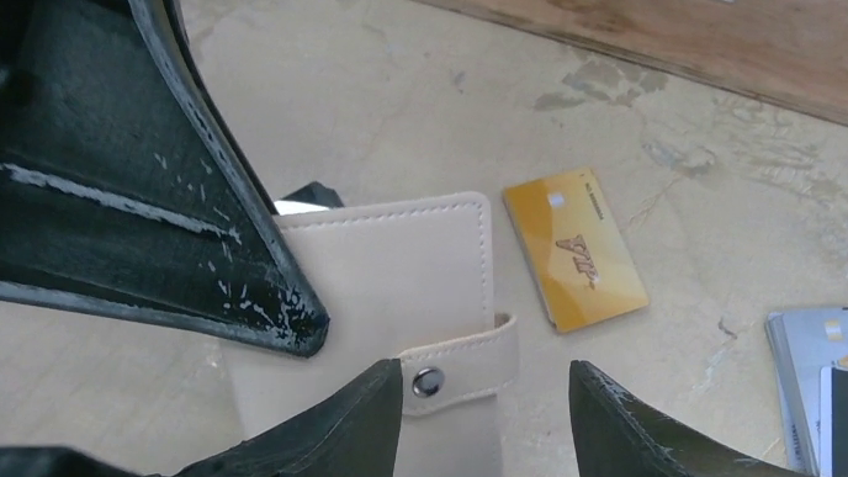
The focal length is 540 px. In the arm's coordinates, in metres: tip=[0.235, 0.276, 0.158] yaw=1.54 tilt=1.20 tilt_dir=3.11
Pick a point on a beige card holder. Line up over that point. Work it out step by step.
Beige card holder: at (393, 258)
Where the gripper would land: (486, 388)
Gap right in the image ≈ -0.025 m
Gap up in the image ≈ 0.029 m
Image right, in the arm's axes = (cos(yaw), sin(yaw)) = (cos(1.54), sin(1.54)) = (0.031, 1.000)
Image up, in the arm's axes = (-sin(yaw), cos(yaw)) = (-1.000, 0.031)
Move = gap right * image right + gap up * image up = -0.025 * (0.031, 1.000) + 0.029 * (-1.000, 0.031) = (-0.030, -0.024) m
Goal = tip + move = (0.235, 0.276) + (-0.030, -0.024) = (0.205, 0.252) m
Distance to move = sqrt((-0.030)^2 + (-0.024)^2) = 0.038 m
Lined up to begin with (within 0.02 m)? 0.038 >= 0.02, so no
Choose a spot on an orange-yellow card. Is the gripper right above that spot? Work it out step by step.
Orange-yellow card: at (576, 250)
Where the gripper would land: (486, 388)
Gap right in the image ≈ 0.049 m
Gap up in the image ≈ 0.100 m
Image right, in the arm's axes = (cos(yaw), sin(yaw)) = (cos(1.54), sin(1.54)) = (0.031, 1.000)
Image up, in the arm's axes = (-sin(yaw), cos(yaw)) = (-1.000, 0.031)
Move = gap right * image right + gap up * image up = 0.049 * (0.031, 1.000) + 0.100 * (-1.000, 0.031) = (-0.098, 0.052) m
Goal = tip + move = (0.235, 0.276) + (-0.098, 0.052) = (0.137, 0.328) m
Distance to move = sqrt((-0.098)^2 + 0.052^2) = 0.111 m
Lined up (within 0.02 m)? 0.111 >= 0.02, so no
